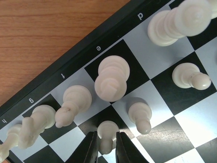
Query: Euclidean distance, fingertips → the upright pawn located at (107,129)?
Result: Distance is 0.8 cm.
